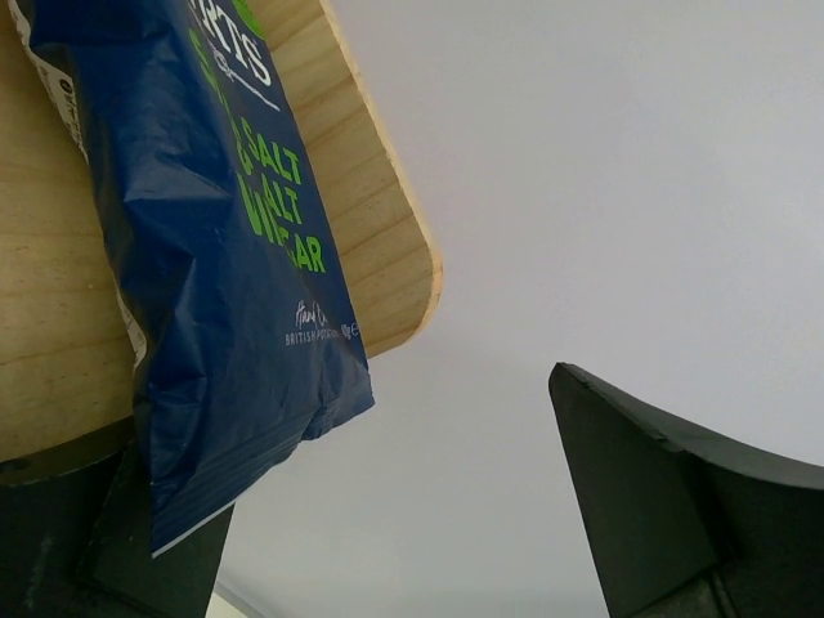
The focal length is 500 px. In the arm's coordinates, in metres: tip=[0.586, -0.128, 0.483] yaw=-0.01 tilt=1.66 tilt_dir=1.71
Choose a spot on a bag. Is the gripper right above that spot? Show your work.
Bag: pixel (164, 89)
Going straight down, the gripper lands at: (344, 403)
Error right in the image ≈ -0.094 m
Error up in the image ≈ 0.002 m
Image right, in the arm's axes = (cos(yaw), sin(yaw)) = (cos(-0.01), sin(-0.01)) = (1.000, -0.010)
Image up, in the arm's axes = (-sin(yaw), cos(yaw)) = (0.010, 1.000)
Move = error right · image right + error up · image up = -0.094 · (1.000, -0.010) + 0.002 · (0.010, 1.000) = (-0.094, 0.003) m
New position = tip + move = (0.586, -0.128) + (-0.094, 0.003) = (0.492, -0.125) m
Distance to move = √((-0.094)² + 0.003²) = 0.094 m
Lined up (within 0.02 m)? 0.094 ≥ 0.02, so no
